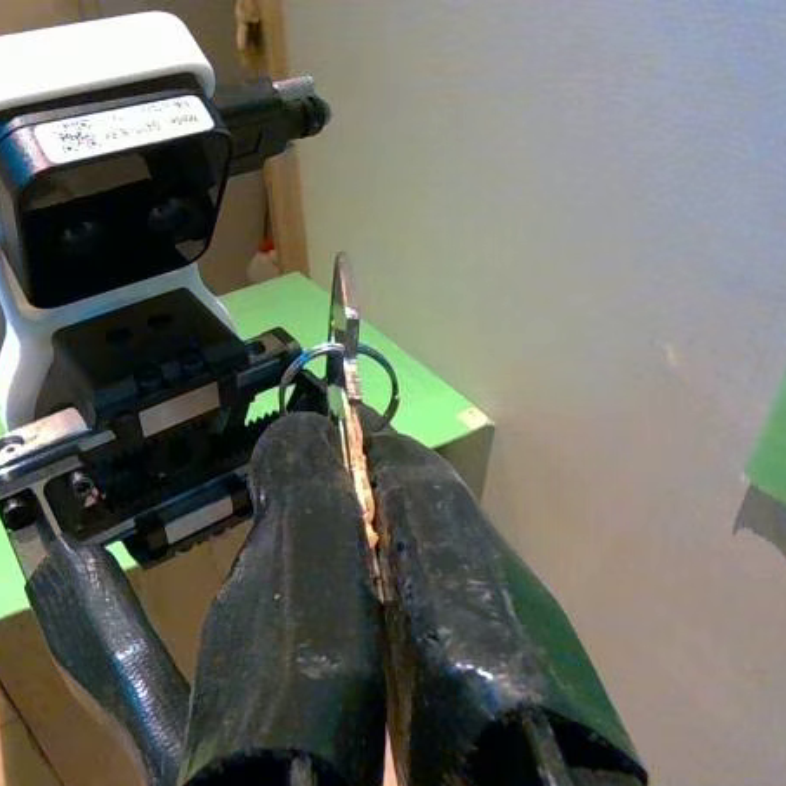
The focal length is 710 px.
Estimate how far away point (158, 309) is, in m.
0.156
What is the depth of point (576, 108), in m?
0.465
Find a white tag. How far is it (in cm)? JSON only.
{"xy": [82, 137], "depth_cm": 11.7}
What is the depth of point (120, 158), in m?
0.118
